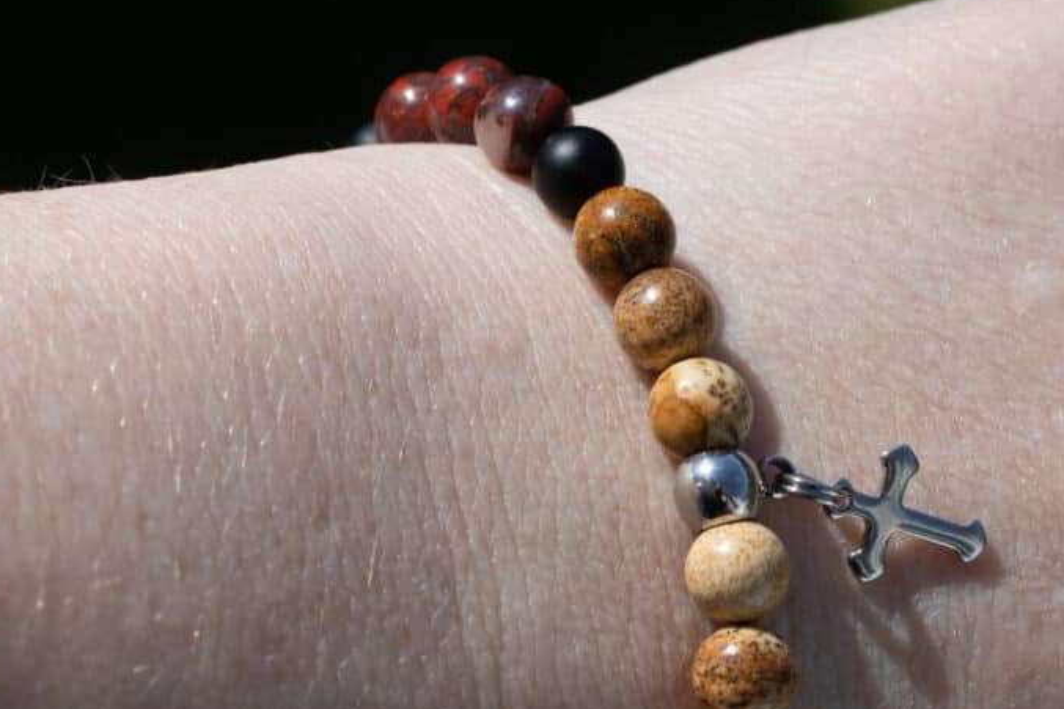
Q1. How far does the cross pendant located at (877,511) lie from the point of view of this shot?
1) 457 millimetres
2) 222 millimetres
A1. 2

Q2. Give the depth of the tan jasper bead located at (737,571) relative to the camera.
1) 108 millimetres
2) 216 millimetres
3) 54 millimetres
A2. 2

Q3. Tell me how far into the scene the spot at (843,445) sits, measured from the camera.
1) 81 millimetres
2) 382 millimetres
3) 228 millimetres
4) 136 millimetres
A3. 3

